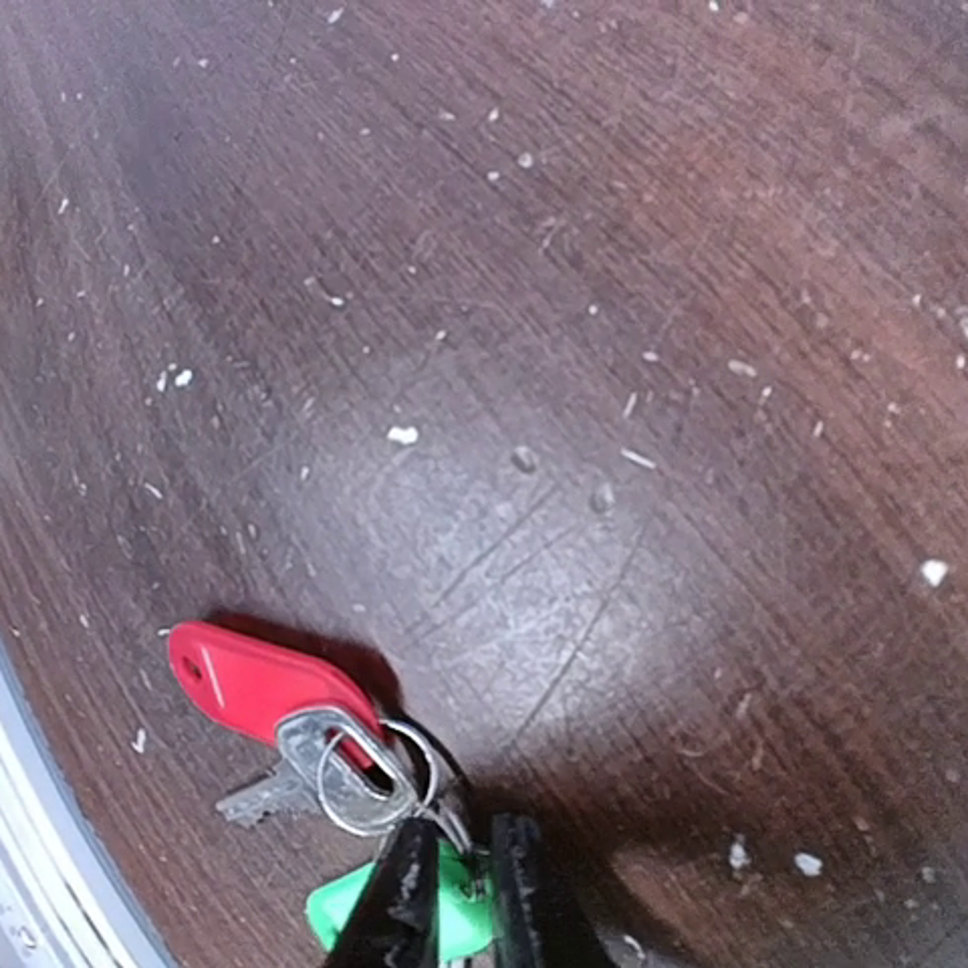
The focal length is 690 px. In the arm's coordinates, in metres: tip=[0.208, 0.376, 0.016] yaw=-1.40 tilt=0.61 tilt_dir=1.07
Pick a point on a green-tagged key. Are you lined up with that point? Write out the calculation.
Green-tagged key: at (464, 916)
Going straight down, the gripper lands at: (468, 840)
Error right in the picture ≈ 0.001 m
Error up in the picture ≈ -0.013 m
Picture right, in the arm's axes = (cos(yaw), sin(yaw)) = (cos(-1.40), sin(-1.40)) = (0.170, -0.985)
Picture up, in the arm's axes = (-sin(yaw), cos(yaw)) = (0.985, 0.170)
Move = error right · picture right + error up · picture up = 0.001 · (0.170, -0.985) + (-0.013) · (0.985, 0.170) = (-0.013, -0.003) m
Target = tip + move = (0.208, 0.376) + (-0.013, -0.003) = (0.195, 0.373) m
Length of the move = √((-0.013)² + (-0.003)²) = 0.013 m
Lined up (within 0.02 m)? 0.013 < 0.02, so yes
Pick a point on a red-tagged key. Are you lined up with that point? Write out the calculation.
Red-tagged key: at (249, 684)
Going straight down, the gripper lands at: (468, 840)
Error right in the picture ≈ -0.041 m
Error up in the picture ≈ 0.019 m
Picture right, in the arm's axes = (cos(yaw), sin(yaw)) = (cos(-1.40), sin(-1.40)) = (0.170, -0.985)
Picture up, in the arm's axes = (-sin(yaw), cos(yaw)) = (0.985, 0.170)
Move = error right · picture right + error up · picture up = -0.041 · (0.170, -0.985) + 0.019 · (0.985, 0.170) = (0.012, 0.044) m
Target = tip + move = (0.208, 0.376) + (0.012, 0.044) = (0.220, 0.420) m
Length of the move = √(0.012² + 0.044²) = 0.046 m
Lined up (within 0.02 m)? 0.046 ≥ 0.02, so no
